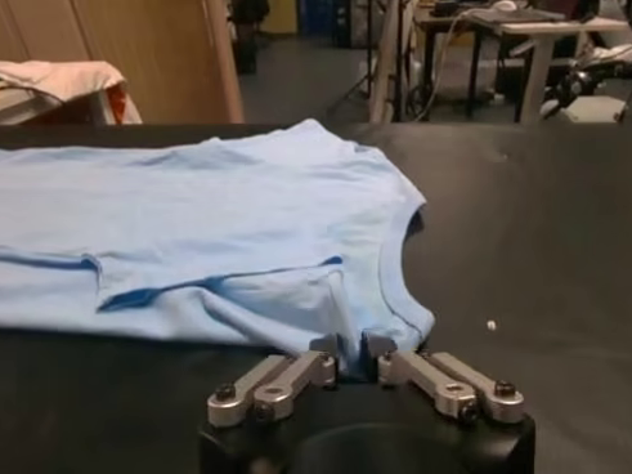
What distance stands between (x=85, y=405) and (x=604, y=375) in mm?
287

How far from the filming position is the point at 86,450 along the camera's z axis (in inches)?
8.17

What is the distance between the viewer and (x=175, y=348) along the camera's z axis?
0.277 metres

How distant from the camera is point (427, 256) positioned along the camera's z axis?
333 mm

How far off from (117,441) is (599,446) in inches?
9.11

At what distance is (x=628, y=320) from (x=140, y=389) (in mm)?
312

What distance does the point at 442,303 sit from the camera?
11.32 inches

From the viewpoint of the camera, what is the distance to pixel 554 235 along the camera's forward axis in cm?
35.5

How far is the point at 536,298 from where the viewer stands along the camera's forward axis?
0.950 ft

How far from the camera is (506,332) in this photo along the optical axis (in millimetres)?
260

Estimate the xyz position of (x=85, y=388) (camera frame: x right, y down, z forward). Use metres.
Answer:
(-0.141, 0.093, 0.263)

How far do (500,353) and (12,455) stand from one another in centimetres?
26.1

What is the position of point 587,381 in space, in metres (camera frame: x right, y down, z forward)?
(0.150, 0.080, 0.224)

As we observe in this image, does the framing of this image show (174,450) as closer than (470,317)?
Yes

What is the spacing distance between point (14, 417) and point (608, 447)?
0.299 m

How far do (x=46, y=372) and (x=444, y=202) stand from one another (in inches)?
13.71

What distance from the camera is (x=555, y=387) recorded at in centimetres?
22.2

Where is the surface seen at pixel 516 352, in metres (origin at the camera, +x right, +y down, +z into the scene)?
(0.120, 0.069, 0.246)

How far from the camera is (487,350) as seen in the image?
248 mm
